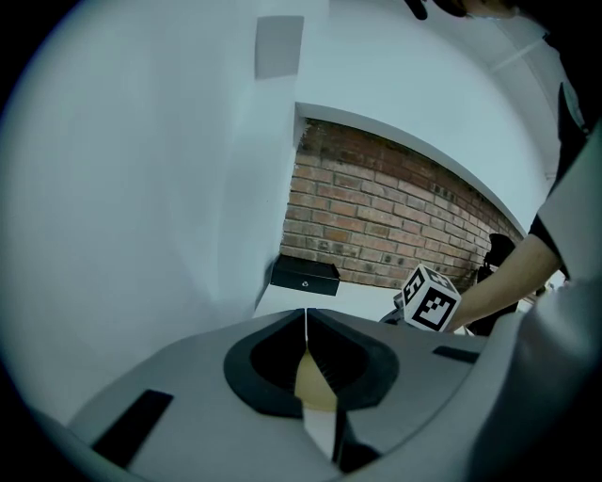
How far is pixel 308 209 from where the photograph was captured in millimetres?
585

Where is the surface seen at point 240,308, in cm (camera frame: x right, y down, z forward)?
(-21.5, 23.8, 44.5)

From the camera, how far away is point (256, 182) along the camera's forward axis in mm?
374

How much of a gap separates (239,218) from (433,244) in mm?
904

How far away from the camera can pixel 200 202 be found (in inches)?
11.55

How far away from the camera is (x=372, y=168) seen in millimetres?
546

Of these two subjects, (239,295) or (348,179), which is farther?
(348,179)

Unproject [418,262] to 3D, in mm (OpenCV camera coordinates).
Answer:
(601, 114, 613)

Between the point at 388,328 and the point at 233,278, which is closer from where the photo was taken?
the point at 388,328

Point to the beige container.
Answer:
[315,388]

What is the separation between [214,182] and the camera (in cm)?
32.5

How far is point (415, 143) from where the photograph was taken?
42.4 cm

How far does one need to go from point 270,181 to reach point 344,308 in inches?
18.04

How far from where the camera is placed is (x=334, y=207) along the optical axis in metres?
0.58

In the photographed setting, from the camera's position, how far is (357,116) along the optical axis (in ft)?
1.28

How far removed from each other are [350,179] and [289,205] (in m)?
0.28

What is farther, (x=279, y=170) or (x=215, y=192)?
(x=279, y=170)

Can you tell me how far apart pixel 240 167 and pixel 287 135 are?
0.19 m
